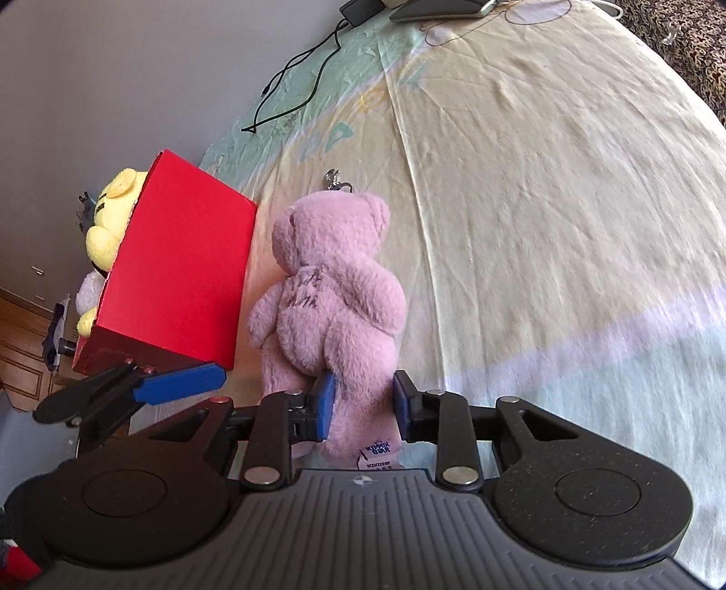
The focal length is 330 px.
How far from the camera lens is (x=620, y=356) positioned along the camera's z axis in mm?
101

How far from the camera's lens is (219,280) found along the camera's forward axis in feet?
0.954

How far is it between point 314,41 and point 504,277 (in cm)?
59.3

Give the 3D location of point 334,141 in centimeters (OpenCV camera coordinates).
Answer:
(-2.8, -14.4, 29.8)

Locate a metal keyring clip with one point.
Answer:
(335, 179)

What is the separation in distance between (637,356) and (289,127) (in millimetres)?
433

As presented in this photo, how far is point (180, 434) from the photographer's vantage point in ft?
0.238

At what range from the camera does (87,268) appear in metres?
1.179

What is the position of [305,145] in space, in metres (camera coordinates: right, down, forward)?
(-0.063, -0.159, 0.336)

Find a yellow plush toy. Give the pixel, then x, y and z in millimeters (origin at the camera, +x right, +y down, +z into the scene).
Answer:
[113,218], at (-214, -65, 226)

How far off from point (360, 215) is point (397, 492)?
5.64 inches

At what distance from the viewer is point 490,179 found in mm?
171

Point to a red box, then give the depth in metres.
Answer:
[181,271], 0.259 metres

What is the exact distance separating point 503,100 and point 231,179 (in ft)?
1.363

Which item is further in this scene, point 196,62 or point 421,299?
point 196,62

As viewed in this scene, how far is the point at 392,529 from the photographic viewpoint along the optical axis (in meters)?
0.043

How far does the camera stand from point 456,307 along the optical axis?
15.9 centimetres

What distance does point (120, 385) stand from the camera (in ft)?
0.490

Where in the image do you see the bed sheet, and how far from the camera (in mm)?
[544,204], 144 mm

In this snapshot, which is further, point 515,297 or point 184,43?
point 184,43

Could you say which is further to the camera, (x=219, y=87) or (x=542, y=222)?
(x=219, y=87)

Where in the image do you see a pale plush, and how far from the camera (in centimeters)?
(82,298), 29.7 centimeters

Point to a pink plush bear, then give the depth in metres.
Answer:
(335,290), 0.152 metres
